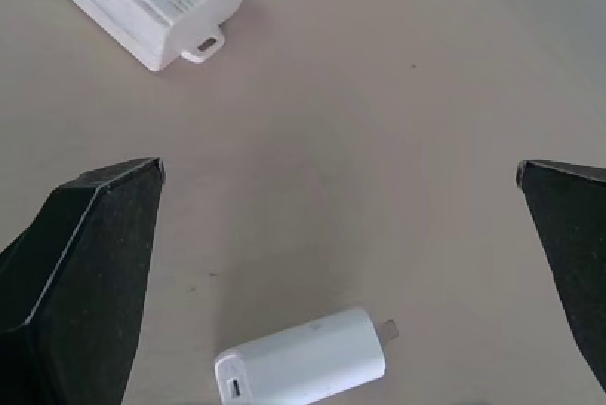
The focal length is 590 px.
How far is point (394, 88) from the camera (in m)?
0.256
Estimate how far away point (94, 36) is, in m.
0.222
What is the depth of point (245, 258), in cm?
20.7
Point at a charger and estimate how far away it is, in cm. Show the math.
Position in the image: (301, 359)
Opposite edges: (295, 327), (319, 399)
Apparent size = √((319 - 295)² + (399 - 327)²) = 76 px
True size ≈ 2.2 cm
Depth = focal length × true size / apparent size = 590 × 2.2 / 76 = 17.1 cm
